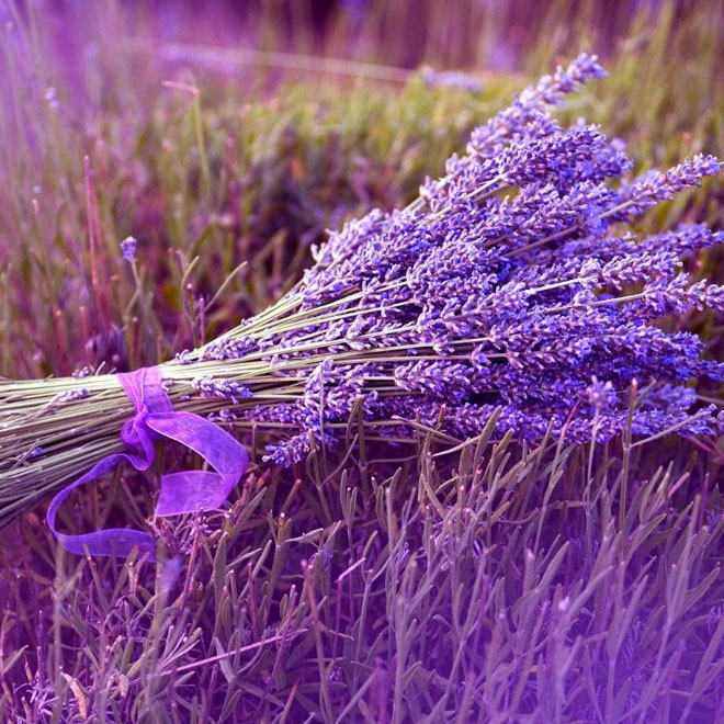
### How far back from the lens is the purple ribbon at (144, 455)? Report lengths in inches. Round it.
22 in

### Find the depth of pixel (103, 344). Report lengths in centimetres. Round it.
62 cm

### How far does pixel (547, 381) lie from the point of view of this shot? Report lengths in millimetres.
523 mm

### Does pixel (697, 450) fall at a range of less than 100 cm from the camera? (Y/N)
Y

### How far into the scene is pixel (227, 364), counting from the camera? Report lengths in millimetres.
539 mm

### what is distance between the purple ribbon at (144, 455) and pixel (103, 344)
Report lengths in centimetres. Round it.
9 cm

